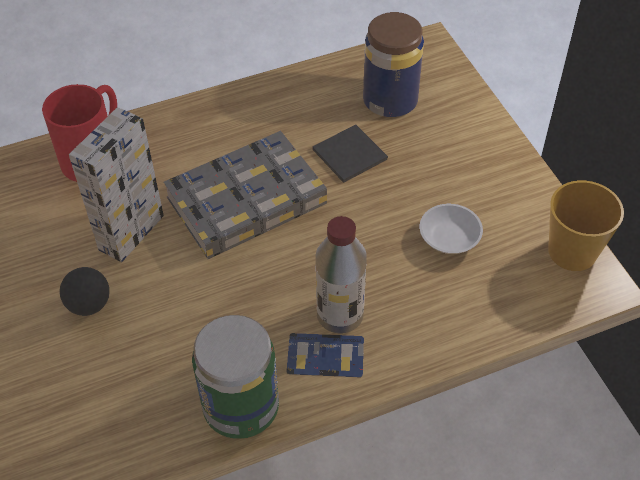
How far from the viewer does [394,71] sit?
1.269 metres

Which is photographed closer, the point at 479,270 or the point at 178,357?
the point at 178,357

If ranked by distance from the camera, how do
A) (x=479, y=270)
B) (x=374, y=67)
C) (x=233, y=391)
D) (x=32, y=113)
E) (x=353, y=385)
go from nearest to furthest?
(x=233, y=391) → (x=353, y=385) → (x=479, y=270) → (x=374, y=67) → (x=32, y=113)

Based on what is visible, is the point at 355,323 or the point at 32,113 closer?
the point at 355,323

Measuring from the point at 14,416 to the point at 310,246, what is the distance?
398mm

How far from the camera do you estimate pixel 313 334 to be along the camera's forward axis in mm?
1130

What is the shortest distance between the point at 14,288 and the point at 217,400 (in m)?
0.342

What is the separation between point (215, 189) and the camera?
1.227m

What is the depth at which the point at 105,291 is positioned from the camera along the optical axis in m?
1.125

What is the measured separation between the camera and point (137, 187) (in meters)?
1.153

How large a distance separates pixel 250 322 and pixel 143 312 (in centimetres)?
21.0

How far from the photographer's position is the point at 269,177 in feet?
4.062

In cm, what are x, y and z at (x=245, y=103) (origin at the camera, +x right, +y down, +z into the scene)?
(-10.4, -19.1, 136.3)

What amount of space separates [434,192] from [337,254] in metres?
0.276

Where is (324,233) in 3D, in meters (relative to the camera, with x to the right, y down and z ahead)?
(0.006, -0.008, 1.221)

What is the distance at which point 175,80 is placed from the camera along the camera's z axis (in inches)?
96.17

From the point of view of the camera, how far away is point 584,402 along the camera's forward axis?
1.885 m

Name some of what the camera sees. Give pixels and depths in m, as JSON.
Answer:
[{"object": "book", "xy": [245, 194], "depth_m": 1.221}, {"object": "bowl", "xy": [451, 228], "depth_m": 1.219}]
